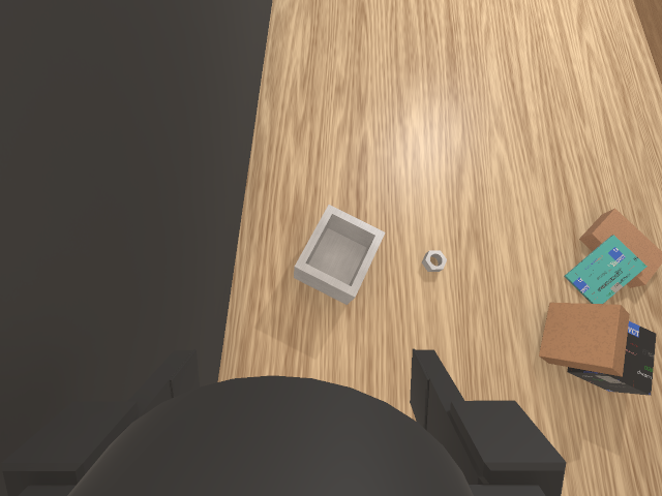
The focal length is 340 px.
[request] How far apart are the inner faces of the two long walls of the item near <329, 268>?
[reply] 2.2 inches.
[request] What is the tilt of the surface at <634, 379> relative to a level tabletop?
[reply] 0 deg.
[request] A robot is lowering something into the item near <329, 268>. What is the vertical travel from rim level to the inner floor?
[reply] 1.8 inches.
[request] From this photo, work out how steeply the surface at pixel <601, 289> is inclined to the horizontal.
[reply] 19 deg.
